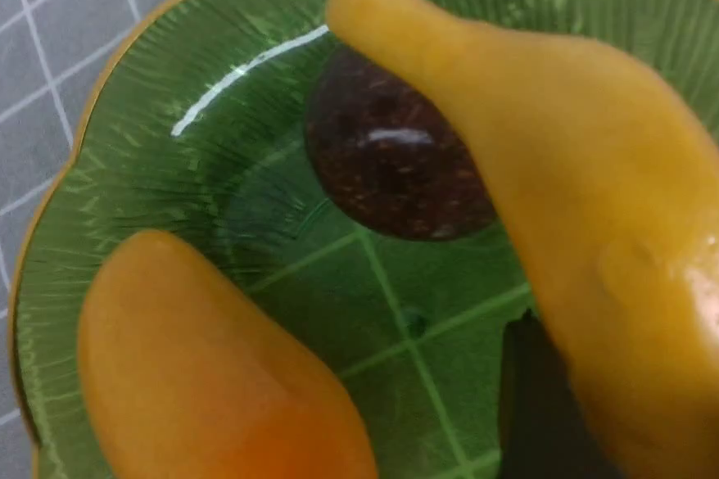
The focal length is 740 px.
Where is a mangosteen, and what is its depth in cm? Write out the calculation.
Location: (389, 160)
Edges: (310, 97), (480, 229)
Span in pixels = sqrt((480 - 310)**2 + (229 - 97)**2) = 215 px
True span ~ 6.4 cm
Distance = focal length * true span / span in pixels = 740 * 6.4 / 215 = 22.0 cm
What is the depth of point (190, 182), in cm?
27.2
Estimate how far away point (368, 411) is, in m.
0.249
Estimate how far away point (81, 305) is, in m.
0.258
